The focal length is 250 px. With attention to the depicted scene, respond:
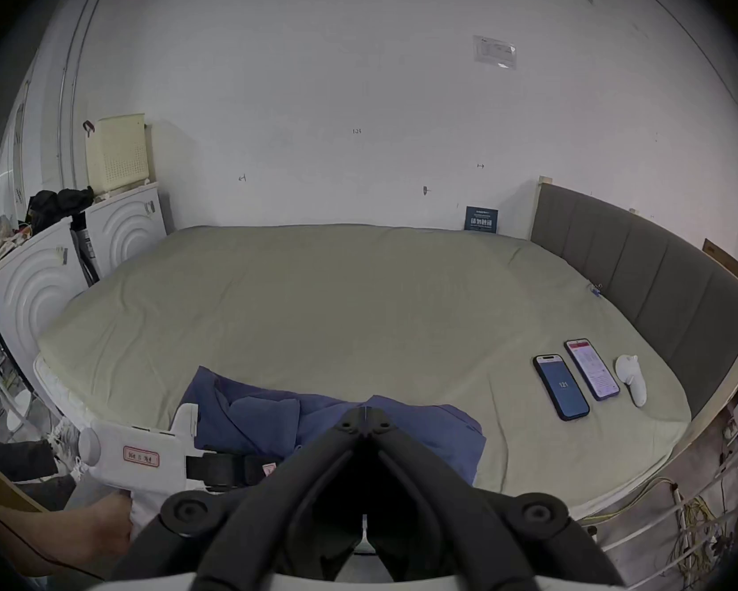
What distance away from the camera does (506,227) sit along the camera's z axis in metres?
1.206

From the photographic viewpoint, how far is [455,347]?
458mm

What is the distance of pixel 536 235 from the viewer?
103.7 cm

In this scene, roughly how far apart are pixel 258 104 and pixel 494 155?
1.224 metres

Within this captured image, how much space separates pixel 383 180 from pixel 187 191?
1.216 meters

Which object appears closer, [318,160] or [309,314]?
[309,314]

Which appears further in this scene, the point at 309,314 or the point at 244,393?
the point at 309,314

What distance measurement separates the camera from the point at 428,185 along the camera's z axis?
115.0cm

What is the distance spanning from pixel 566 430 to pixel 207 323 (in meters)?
0.735

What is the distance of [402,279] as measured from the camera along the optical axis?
691mm

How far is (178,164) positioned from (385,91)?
128.5cm

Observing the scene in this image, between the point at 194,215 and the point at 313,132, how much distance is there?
0.920 meters

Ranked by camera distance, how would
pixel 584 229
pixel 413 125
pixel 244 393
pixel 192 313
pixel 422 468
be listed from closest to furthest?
pixel 422 468 < pixel 244 393 < pixel 192 313 < pixel 584 229 < pixel 413 125

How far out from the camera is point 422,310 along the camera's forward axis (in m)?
0.563

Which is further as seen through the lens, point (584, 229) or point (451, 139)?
point (451, 139)

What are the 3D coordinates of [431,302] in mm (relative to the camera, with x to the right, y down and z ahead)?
(150, 16, 593)

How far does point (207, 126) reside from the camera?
3.363 ft

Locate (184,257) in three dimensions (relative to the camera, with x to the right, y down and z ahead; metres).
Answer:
(-0.751, -0.156, 0.843)

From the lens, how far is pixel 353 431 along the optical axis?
0.280 ft

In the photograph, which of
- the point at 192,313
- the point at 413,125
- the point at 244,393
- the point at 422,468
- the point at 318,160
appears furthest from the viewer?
the point at 318,160

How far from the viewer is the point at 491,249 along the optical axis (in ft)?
3.045

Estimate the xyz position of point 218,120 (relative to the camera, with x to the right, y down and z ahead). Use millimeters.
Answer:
(-831, -970, 1010)

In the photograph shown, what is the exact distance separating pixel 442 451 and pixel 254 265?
0.749 m
